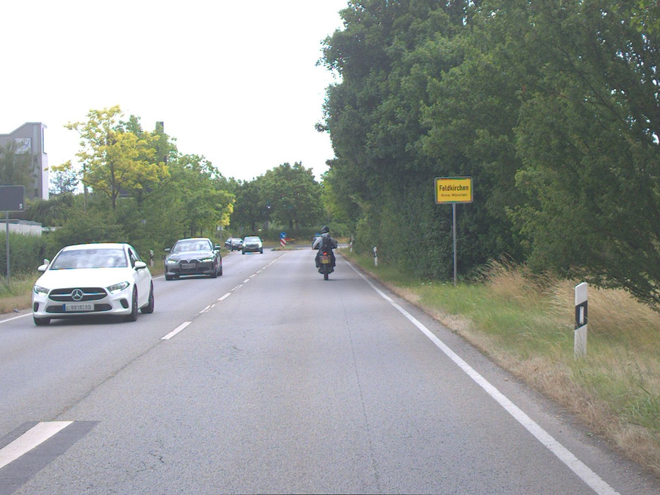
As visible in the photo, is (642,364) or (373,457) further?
(642,364)

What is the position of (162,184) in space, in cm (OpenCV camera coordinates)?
(-838, -316, 7069)

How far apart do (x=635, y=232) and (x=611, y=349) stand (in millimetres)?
3138

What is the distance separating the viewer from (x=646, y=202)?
18290mm

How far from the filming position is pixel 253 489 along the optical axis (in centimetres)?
831

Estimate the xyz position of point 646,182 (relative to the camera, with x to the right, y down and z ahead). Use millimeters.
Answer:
(4057, -826, 18142)

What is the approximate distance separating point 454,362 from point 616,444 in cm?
621

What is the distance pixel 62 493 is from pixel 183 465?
1.17m

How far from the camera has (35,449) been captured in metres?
9.79

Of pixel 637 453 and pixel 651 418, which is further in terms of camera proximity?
pixel 651 418

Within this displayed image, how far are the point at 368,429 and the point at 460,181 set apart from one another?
26213mm

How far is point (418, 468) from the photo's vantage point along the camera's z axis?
29.8ft

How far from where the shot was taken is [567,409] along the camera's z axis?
1194 centimetres

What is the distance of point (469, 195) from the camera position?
120ft

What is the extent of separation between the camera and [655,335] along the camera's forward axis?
679 inches

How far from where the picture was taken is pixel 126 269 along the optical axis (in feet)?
84.2

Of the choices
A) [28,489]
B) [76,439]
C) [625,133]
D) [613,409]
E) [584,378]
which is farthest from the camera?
[625,133]

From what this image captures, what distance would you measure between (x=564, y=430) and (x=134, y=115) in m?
51.5

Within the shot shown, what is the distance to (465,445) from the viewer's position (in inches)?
395

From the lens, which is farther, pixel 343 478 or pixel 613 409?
pixel 613 409

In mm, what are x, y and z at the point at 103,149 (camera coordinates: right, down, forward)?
(-9633, -4114, 59981)

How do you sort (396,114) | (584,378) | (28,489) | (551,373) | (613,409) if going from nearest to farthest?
(28,489), (613,409), (584,378), (551,373), (396,114)

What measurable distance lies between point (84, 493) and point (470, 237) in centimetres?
3061
